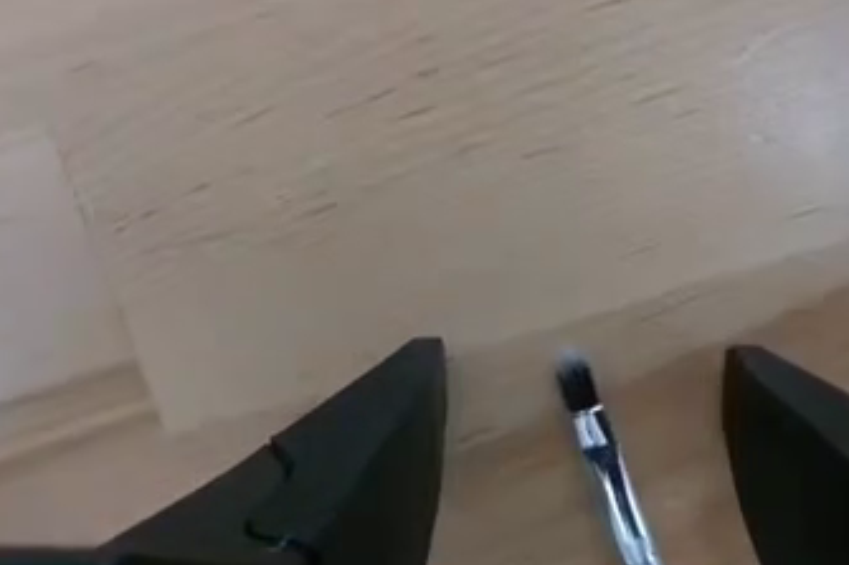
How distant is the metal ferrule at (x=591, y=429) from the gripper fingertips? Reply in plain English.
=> The straight-line distance between the gripper tips and the metal ferrule at (x=591, y=429) is 0.9 cm.
